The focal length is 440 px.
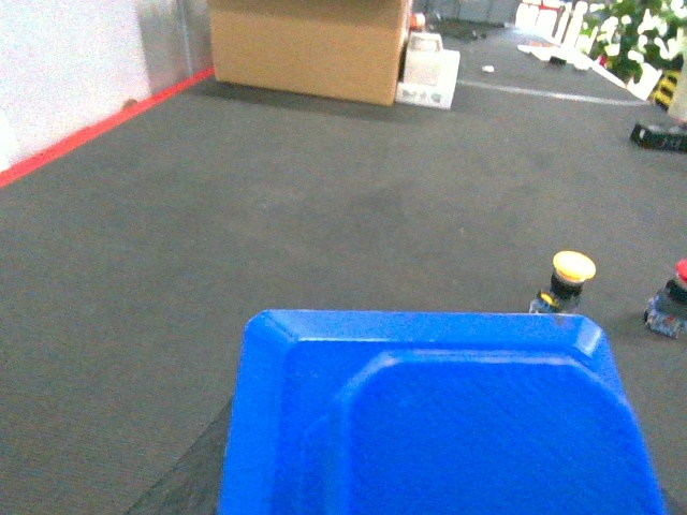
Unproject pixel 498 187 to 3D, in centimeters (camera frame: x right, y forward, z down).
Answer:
(25.6, 76.3, -14.2)

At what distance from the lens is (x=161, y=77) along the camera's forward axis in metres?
1.05

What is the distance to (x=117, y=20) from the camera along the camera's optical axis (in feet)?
2.88

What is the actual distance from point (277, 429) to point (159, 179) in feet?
2.31

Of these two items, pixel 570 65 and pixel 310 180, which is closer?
pixel 310 180

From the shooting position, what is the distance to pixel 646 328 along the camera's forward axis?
1.571 feet

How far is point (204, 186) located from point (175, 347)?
1.121 feet

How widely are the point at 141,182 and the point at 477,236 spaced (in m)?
0.52

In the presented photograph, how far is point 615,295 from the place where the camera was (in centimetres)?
52.5

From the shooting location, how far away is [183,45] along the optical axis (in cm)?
112.2

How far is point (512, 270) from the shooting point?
554 mm

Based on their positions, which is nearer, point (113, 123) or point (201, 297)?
point (201, 297)

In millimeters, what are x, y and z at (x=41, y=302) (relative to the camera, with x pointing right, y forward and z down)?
(-323, 447, 36)

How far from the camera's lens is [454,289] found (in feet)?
1.68

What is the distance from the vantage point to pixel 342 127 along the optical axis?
94.1cm

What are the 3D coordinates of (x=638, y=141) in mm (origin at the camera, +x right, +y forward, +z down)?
(673, 1017, -300)

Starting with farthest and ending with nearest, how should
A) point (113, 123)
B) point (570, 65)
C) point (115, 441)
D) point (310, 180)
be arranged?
point (570, 65) > point (113, 123) > point (310, 180) > point (115, 441)

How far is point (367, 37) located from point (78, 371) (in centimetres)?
91.6

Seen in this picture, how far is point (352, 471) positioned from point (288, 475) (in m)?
0.01

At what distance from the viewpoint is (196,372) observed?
1.284 ft

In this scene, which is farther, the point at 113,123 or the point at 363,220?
the point at 113,123

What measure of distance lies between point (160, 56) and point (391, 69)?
553mm

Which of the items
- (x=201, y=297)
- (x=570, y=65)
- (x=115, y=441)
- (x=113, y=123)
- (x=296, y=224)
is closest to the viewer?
(x=115, y=441)
